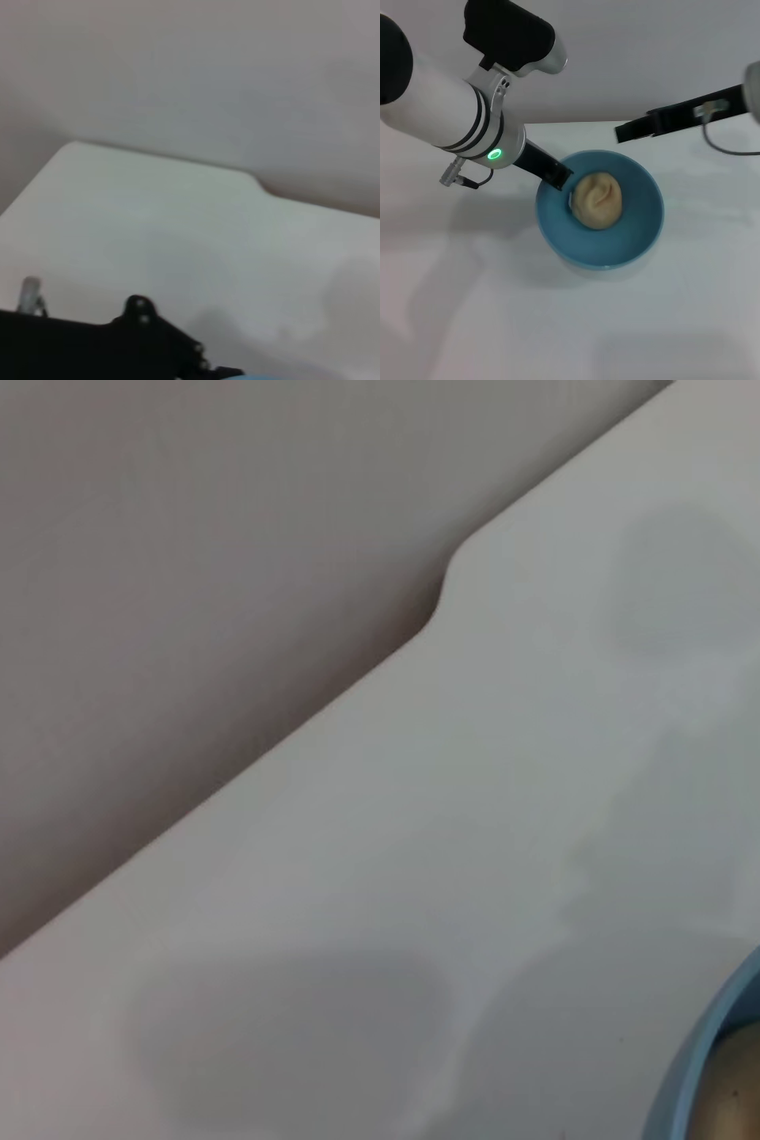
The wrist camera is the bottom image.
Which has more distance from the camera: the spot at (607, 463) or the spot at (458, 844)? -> The spot at (607, 463)
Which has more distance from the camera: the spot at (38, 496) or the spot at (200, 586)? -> The spot at (200, 586)
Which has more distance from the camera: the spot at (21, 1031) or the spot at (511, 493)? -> The spot at (511, 493)
